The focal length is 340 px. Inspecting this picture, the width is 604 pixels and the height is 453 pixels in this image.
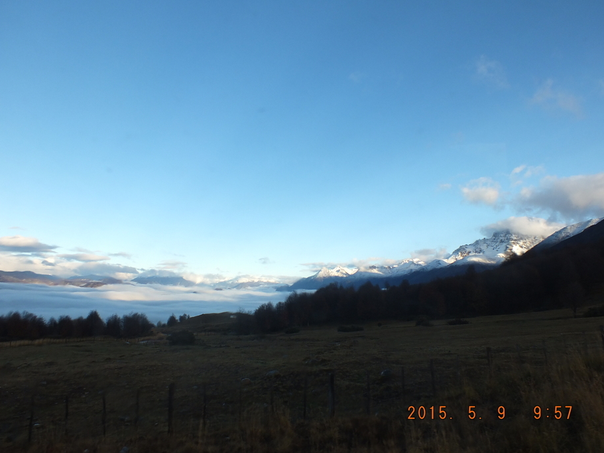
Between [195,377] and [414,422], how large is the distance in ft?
58.5

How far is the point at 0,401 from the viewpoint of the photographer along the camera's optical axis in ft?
61.0

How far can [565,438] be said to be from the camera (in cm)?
641

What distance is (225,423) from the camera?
12223mm

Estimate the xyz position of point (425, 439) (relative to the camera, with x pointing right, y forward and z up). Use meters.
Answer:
(2.89, 8.05, -5.02)

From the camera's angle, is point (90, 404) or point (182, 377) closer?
point (90, 404)

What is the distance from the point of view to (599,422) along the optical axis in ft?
21.2

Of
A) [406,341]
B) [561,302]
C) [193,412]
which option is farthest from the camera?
[561,302]

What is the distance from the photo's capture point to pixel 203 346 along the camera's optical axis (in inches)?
2087

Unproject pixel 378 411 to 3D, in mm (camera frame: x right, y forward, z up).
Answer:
(2624, 11814, -6419)

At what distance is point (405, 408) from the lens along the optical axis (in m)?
11.5

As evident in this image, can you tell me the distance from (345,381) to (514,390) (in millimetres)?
8831

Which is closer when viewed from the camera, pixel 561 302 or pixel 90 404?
pixel 90 404

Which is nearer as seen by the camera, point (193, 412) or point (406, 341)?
point (193, 412)

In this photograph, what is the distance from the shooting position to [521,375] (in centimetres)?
1062

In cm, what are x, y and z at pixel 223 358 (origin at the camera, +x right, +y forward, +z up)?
(-755, 3227, -1263)

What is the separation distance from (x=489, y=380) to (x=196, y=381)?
16.8 metres

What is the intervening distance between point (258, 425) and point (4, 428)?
1326 cm

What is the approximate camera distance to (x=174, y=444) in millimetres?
9327

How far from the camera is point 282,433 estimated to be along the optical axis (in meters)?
9.43

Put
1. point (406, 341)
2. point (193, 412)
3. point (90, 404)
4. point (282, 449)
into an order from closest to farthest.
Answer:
point (282, 449), point (193, 412), point (90, 404), point (406, 341)

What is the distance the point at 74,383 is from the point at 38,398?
10.2ft

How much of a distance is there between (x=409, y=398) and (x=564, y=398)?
6.07 metres
